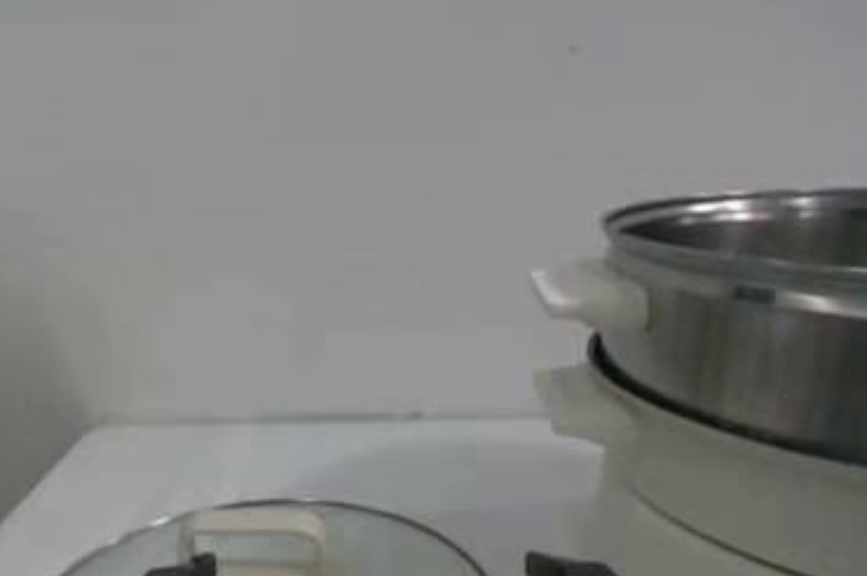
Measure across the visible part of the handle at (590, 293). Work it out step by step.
Actual size: about 4.9 cm
Edges: (537, 293), (645, 293)
Size in pixels = 645 - 537 = 108 px
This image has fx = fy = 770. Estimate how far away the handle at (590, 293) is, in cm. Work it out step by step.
Depth = focal length * actual size / size in pixels = 770 * 4.9 / 108 = 34.9 cm
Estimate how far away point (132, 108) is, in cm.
65.4
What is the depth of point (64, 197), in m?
0.681
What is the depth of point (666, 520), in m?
0.359
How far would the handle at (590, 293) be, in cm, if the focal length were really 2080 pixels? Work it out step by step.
Depth = focal length * actual size / size in pixels = 2080 * 4.9 / 108 = 94.4 cm
